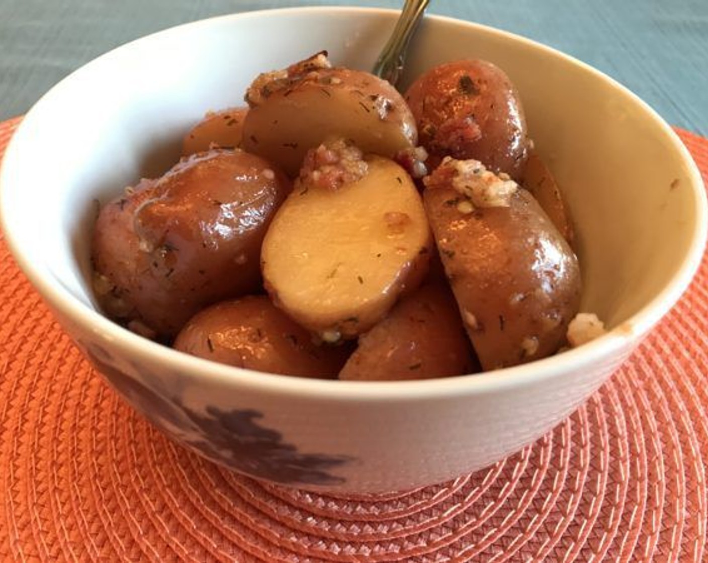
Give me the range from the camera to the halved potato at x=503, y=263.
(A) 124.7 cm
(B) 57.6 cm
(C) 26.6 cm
C
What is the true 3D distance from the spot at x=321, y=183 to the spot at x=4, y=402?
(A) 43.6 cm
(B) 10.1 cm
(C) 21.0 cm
B
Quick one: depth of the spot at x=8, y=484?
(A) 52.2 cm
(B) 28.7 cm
B
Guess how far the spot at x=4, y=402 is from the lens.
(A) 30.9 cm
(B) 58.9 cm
A
